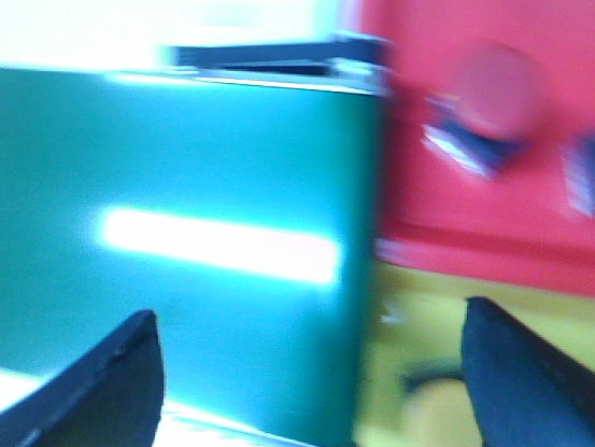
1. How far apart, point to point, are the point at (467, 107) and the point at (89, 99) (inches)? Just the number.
6.7
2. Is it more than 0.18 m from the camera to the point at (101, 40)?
yep
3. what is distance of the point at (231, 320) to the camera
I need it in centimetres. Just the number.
23.0
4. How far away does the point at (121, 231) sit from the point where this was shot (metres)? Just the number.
0.242
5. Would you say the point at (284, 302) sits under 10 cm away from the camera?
nope
